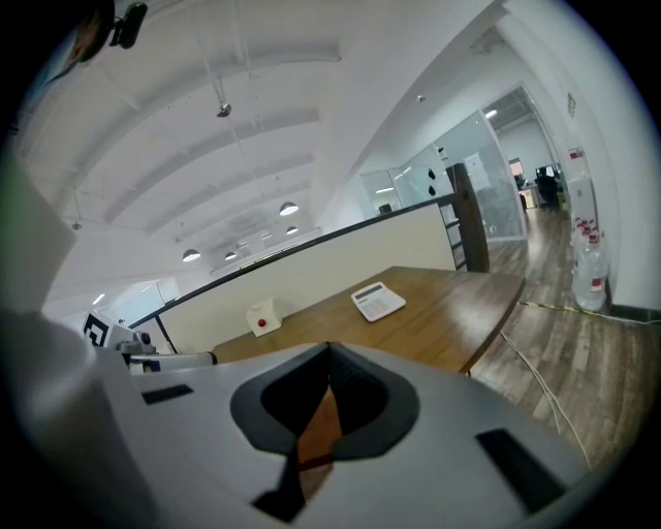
Input: How far into the scene is the calculator seen at column 378, row 300, counting from the camera?
A. 80.1 centimeters B. 45.3 centimeters C. 141.6 centimeters D. 25.6 centimeters
Output: B
Input: How far into the scene is point column 422, row 154, counting from the camera?
A. 280.9 centimeters B. 530.0 centimeters
Output: A
Input: How far into the scene is point column 459, row 209, counting from the camera?
A. 106.9 centimeters B. 29.5 centimeters C. 203.6 centimeters D. 56.2 centimeters
Output: A
Input: How far into the scene is point column 245, row 344, counting from the camera?
A. 52.5 centimeters B. 97.7 centimeters
Output: A
